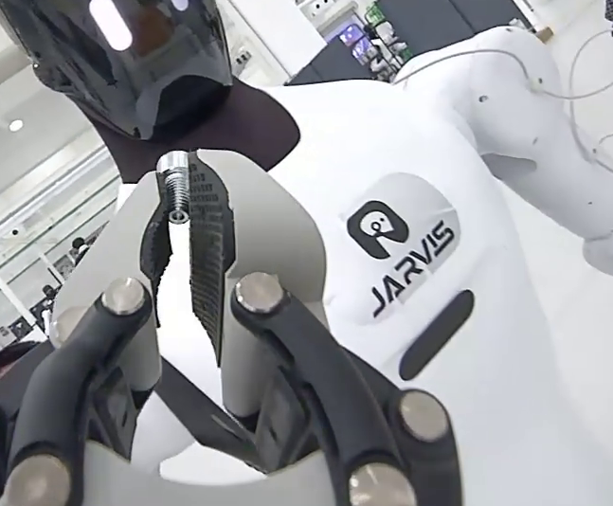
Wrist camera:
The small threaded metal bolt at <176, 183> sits 118 millimetres from the camera.
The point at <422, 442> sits 76 millimetres from the camera.
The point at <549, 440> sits 356 millimetres from the camera.
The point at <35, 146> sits 4951 millimetres from the camera.
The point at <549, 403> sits 359 millimetres from the camera.
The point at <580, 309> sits 1862 millimetres from the camera.
